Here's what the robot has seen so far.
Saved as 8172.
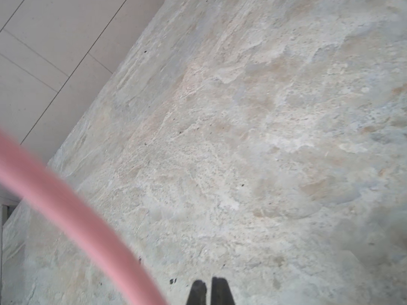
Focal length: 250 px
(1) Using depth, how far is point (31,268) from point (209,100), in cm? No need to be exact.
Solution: approx 33 cm
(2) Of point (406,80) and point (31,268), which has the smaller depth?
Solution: That's point (406,80).
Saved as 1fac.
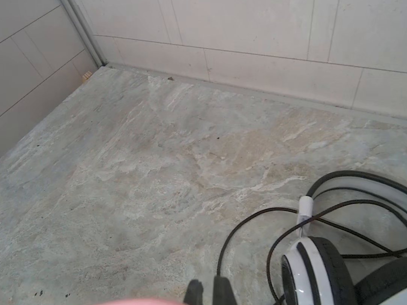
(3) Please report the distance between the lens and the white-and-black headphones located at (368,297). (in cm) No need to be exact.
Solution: It's about 23 cm away.
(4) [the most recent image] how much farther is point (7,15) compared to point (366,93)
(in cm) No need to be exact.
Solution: Roughly 14 cm farther from the camera.
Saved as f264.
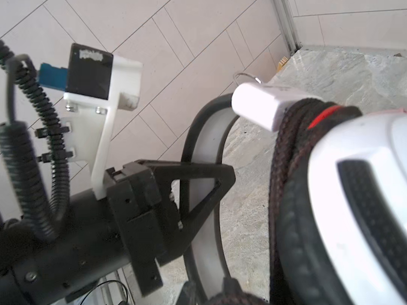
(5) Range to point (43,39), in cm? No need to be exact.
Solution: Its depth is about 48 cm.
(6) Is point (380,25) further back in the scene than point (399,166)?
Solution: Yes
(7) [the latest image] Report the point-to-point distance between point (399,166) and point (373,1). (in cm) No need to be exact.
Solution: Best guess: 62 cm.
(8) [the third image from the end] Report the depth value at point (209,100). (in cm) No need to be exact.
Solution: Its depth is about 28 cm.
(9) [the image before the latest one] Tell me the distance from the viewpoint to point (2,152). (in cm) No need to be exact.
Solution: I'd say 68 cm.
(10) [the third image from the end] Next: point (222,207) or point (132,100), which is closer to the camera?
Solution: It looks like point (222,207) is nearer.
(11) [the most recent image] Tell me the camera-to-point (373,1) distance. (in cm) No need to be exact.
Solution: About 52 cm.
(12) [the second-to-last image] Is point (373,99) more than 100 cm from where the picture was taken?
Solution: No
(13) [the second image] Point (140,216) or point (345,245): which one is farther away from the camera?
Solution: That would be point (140,216).
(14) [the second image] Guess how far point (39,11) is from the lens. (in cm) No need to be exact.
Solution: Approximately 67 cm.
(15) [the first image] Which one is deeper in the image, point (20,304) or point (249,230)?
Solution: Point (20,304) lies farther out.
